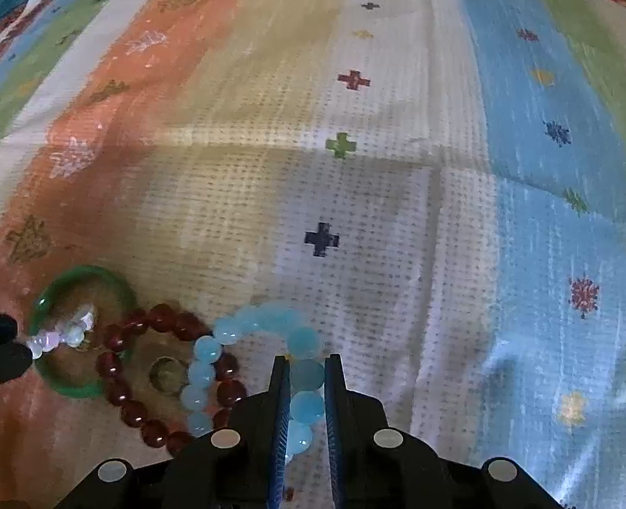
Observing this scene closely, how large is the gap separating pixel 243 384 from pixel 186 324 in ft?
0.124

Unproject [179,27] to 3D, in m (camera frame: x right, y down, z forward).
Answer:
(-0.117, -0.204, 0.267)

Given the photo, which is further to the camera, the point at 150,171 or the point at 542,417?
the point at 150,171

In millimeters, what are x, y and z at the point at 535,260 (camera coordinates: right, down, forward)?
(113, 1, 163)

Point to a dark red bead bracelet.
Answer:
(161, 362)

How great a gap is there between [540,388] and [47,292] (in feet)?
0.878

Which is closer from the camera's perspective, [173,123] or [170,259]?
[170,259]

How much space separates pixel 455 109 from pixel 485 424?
0.584 feet

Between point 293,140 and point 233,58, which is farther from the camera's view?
point 233,58

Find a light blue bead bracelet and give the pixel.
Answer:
[253,337]

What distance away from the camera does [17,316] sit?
0.552 ft

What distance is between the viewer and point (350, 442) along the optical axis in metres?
0.077

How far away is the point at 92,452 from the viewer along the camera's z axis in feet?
0.460

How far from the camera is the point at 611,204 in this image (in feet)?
0.575

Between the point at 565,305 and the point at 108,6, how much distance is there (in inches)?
20.17

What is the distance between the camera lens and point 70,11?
335 millimetres

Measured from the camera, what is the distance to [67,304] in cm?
17.2

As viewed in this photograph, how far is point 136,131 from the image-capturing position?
21.7cm

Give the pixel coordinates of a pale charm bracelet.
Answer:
(65, 333)

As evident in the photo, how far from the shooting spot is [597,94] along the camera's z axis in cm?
21.9
